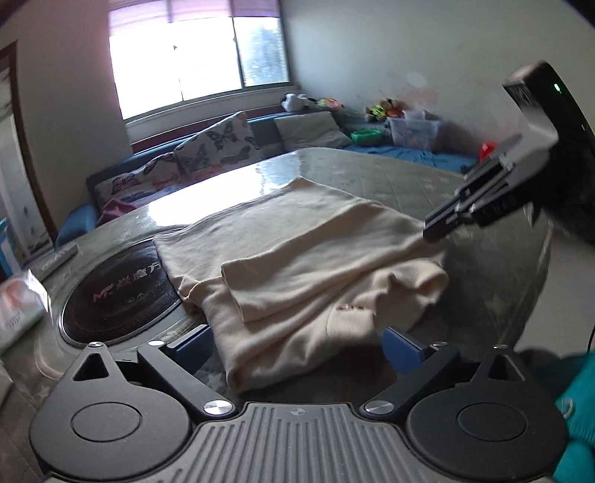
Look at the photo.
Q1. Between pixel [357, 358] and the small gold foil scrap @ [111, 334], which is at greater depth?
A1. no small gold foil scrap in this image

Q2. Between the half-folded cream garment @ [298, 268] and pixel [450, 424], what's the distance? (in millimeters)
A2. 215 mm

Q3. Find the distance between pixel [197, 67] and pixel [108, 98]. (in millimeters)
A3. 1250 mm

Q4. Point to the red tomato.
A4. red tomato not visible

